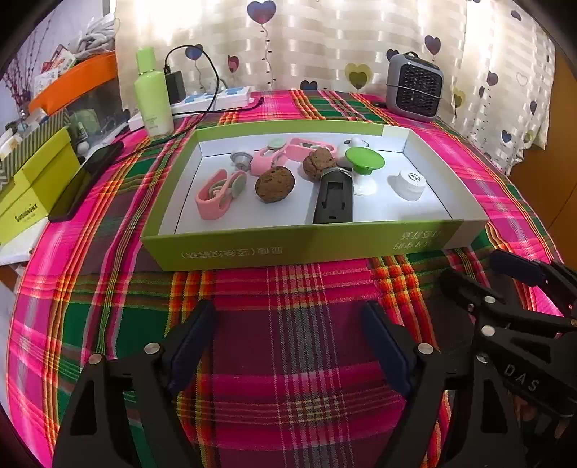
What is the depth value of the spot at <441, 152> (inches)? 10.0 inches.
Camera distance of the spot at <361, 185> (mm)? 177 millimetres.
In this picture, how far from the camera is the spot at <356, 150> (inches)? 6.6 inches.
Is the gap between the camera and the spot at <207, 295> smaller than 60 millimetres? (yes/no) No.
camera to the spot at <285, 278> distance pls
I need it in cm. 13.1 centimetres.
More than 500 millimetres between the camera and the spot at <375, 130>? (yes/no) No.
